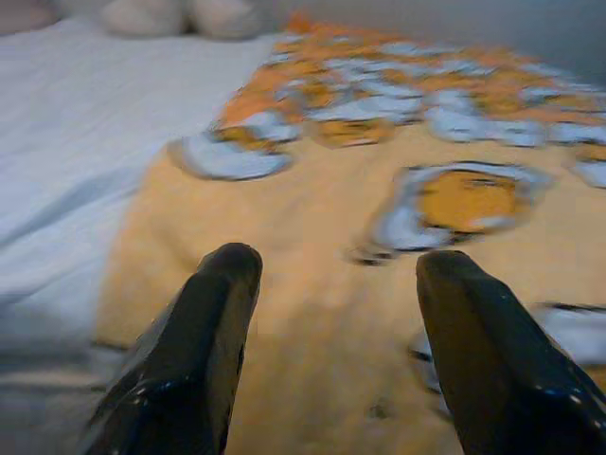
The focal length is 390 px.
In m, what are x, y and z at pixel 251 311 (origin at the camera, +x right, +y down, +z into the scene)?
(-0.014, 0.022, 0.101)

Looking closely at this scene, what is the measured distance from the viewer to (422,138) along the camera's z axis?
0.570 metres

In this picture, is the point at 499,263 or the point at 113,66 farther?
the point at 113,66

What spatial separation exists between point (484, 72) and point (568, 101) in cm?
22.9

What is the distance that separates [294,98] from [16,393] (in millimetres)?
574

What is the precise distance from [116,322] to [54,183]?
22.5 centimetres

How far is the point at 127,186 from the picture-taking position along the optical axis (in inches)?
17.85

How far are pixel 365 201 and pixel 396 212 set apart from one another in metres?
0.035

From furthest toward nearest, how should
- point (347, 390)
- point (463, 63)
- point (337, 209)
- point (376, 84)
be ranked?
point (463, 63) → point (376, 84) → point (337, 209) → point (347, 390)

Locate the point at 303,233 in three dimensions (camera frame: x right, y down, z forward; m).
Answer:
(-0.003, 0.005, 0.360)

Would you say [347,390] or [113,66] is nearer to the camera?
[347,390]

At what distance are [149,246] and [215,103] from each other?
1.372 ft

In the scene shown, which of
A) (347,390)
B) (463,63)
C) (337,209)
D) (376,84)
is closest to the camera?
(347,390)

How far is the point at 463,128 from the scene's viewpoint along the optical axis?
1.999 feet

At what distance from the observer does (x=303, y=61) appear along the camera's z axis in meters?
0.956

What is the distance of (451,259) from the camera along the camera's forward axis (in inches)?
3.80

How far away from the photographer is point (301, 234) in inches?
14.12

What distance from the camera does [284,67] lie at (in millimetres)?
895

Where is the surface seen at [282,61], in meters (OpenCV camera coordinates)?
(-0.059, -0.415, 0.950)

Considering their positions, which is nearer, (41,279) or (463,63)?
(41,279)

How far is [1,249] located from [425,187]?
44.0 centimetres

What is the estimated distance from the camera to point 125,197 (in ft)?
1.427

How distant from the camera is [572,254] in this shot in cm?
37.5
